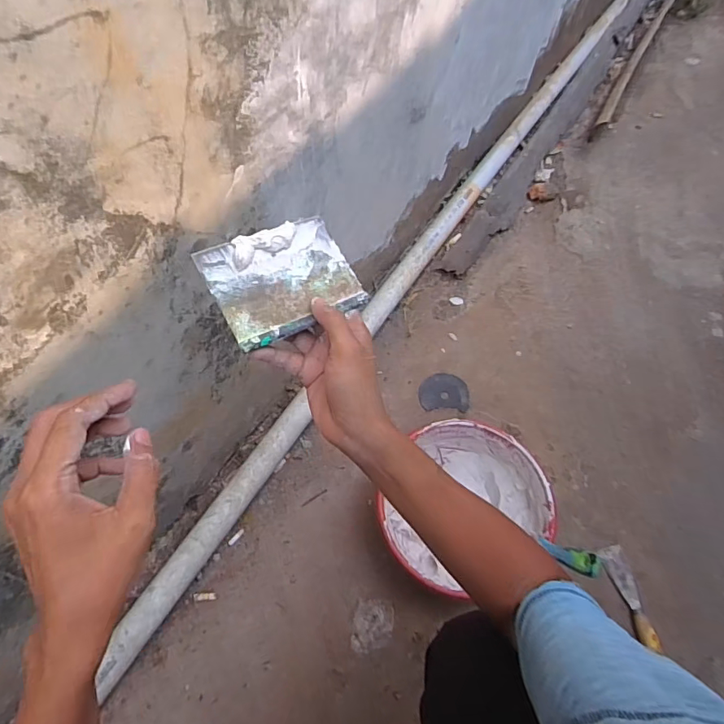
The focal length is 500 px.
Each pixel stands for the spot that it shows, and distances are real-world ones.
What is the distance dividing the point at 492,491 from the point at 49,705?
2.205ft

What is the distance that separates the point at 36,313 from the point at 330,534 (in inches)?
21.77

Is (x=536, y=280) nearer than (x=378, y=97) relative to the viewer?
No

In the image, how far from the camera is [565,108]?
1.34 metres

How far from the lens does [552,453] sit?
2.871ft

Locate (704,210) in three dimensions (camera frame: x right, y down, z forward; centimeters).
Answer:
(81.8, -36.3, 119.0)

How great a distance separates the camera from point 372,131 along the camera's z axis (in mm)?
714

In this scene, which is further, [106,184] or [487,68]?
[487,68]

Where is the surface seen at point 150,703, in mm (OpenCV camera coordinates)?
(-292, 471, 687)

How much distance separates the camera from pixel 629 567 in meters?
0.78

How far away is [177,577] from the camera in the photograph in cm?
71.9

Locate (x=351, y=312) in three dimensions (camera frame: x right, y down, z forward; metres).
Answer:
(-0.008, -0.041, 0.415)

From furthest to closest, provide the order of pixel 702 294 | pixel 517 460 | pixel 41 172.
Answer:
pixel 702 294
pixel 517 460
pixel 41 172

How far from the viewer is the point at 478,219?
1.13 metres

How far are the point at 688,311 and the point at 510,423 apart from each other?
0.51m

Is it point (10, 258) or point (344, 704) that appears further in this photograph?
point (344, 704)

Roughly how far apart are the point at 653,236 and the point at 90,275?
1160mm

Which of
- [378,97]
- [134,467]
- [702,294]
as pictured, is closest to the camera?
[134,467]

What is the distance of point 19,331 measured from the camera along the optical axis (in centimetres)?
39.7

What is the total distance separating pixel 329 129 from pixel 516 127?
0.81 metres

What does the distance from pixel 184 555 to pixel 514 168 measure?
1107 mm

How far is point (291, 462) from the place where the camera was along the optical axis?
0.86 m

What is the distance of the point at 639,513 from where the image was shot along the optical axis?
32.67 inches
